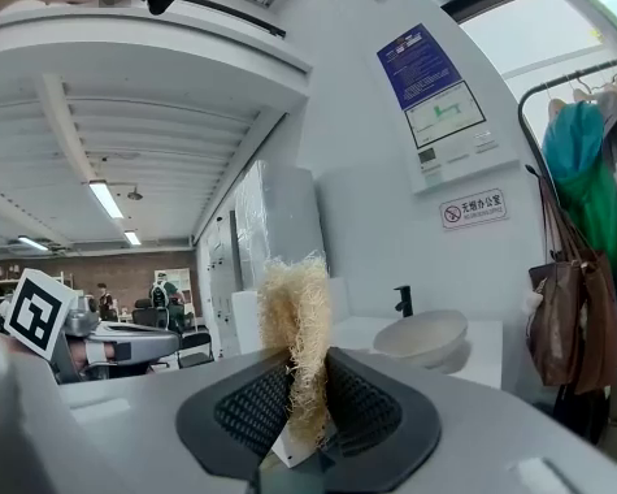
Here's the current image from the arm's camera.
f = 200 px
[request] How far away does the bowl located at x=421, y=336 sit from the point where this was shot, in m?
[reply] It's roughly 0.605 m from the lens.
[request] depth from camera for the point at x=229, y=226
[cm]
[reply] 131.3 cm or so.
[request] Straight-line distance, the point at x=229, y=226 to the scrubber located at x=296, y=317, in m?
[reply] ~1.346 m
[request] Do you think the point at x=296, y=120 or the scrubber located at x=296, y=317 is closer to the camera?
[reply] The scrubber located at x=296, y=317 is in front.
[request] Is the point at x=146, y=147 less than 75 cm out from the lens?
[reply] No.
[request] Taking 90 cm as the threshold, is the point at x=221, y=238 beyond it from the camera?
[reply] Yes.
